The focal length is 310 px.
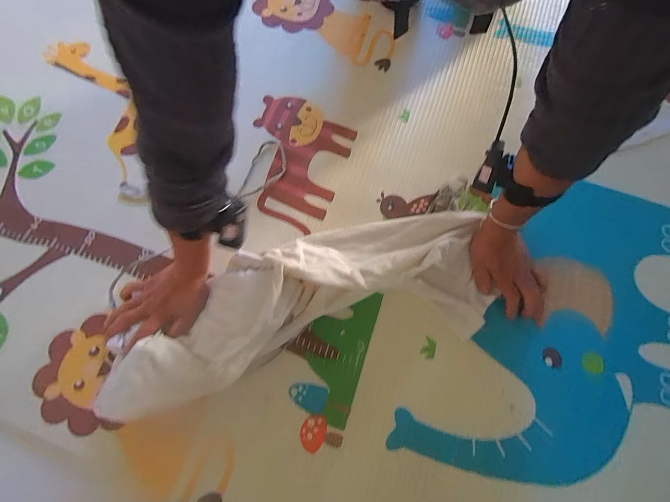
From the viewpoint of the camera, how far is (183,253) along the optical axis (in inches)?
18.23

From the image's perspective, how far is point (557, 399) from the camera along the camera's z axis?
45.5 centimetres

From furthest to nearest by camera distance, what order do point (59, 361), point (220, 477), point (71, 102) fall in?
point (71, 102) > point (59, 361) > point (220, 477)

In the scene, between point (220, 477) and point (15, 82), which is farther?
point (15, 82)

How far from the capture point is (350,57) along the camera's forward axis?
2.201ft

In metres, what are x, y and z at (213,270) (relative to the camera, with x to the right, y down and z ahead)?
(-0.195, 0.031, 0.496)

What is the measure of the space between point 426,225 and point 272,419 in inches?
15.25

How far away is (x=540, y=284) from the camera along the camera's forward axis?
0.50 metres

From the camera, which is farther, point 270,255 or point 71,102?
point 71,102

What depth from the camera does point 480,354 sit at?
47.2 cm

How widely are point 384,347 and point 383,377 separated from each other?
4.4cm

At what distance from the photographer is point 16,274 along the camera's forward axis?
0.51 metres

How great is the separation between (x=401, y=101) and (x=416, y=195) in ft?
0.68

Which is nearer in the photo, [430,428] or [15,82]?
[430,428]

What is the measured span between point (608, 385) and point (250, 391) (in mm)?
542

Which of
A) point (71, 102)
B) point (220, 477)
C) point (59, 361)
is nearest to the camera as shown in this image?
point (220, 477)

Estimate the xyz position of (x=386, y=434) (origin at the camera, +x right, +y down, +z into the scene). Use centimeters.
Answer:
(7.4, 26.4, 44.3)

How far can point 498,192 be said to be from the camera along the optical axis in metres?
0.48

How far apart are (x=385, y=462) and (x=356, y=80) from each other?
71.1 cm

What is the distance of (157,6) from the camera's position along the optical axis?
196mm

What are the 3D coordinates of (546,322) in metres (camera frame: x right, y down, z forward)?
(0.338, 0.114, 0.492)

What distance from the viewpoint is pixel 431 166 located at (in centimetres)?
57.8

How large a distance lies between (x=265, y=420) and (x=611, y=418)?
0.50m
